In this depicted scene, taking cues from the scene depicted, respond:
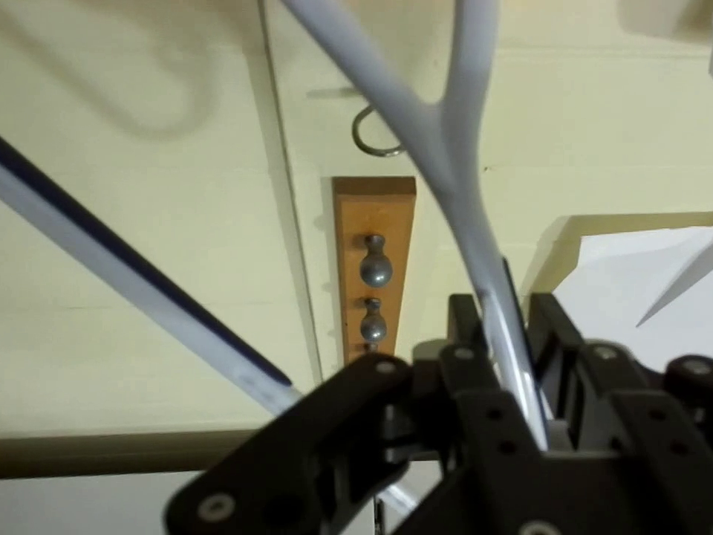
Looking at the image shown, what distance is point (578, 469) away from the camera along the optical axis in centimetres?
8.9

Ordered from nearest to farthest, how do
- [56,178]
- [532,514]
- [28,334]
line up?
[532,514], [56,178], [28,334]

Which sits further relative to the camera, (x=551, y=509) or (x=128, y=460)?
(x=128, y=460)

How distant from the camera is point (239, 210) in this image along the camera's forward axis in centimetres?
35.3

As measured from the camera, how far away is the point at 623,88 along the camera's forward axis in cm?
26.9

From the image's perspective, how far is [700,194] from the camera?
0.340 m

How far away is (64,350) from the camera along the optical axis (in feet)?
1.759

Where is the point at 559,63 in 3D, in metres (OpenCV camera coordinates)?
(0.098, -0.099, 0.257)

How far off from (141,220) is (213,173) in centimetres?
7.2

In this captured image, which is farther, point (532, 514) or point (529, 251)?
point (529, 251)

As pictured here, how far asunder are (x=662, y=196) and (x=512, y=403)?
30.8 centimetres

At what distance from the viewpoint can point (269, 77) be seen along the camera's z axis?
0.865 ft

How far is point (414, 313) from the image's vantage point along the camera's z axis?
44.4cm

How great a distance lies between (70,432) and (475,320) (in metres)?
0.775

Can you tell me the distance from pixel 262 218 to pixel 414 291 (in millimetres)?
122

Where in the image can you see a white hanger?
[457, 179]

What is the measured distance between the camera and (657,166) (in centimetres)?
31.8

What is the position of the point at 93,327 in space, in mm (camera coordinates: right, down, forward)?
(-227, 52, 494)
